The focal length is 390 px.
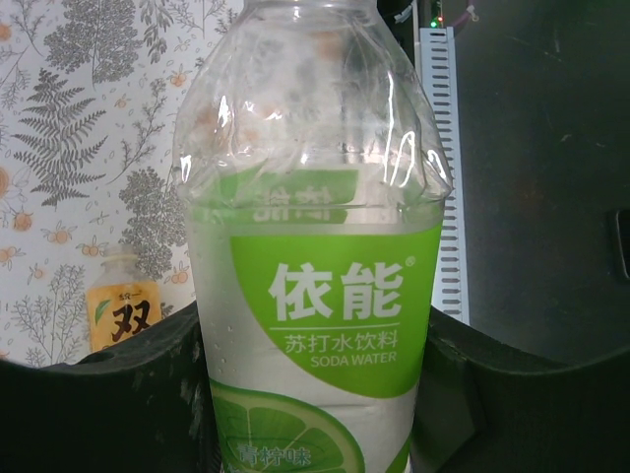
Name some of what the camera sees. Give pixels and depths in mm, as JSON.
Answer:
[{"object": "bottle", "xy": [315, 297], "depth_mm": 73}]

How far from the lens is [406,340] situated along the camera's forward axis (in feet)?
0.265

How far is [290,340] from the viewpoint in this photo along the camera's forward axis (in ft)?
0.250

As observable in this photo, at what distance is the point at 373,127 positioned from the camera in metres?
0.073

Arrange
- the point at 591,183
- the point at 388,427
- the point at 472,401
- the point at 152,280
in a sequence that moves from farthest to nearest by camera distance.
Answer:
the point at 591,183 → the point at 152,280 → the point at 388,427 → the point at 472,401

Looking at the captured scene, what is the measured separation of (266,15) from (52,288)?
407mm

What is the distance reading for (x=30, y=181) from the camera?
0.403 meters

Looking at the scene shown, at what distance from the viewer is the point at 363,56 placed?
0.078 metres

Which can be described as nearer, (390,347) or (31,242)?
(390,347)

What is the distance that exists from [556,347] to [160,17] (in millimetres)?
565

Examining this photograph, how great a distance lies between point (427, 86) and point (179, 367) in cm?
43.9

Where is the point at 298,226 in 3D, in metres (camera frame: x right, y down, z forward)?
(-0.002, -0.002, 0.069)

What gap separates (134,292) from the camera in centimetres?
33.6

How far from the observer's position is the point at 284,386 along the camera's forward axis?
0.262 feet

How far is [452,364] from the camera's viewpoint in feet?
0.238

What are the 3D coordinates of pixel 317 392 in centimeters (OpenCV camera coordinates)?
(0.1, 3.2, 8.0)

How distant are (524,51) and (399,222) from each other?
495 millimetres

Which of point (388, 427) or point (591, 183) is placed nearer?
point (388, 427)
